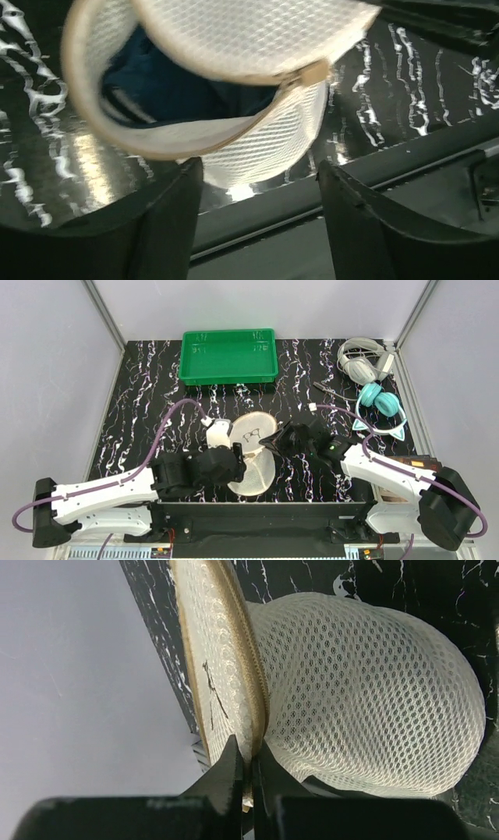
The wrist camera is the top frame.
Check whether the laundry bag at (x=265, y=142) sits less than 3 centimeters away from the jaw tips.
no
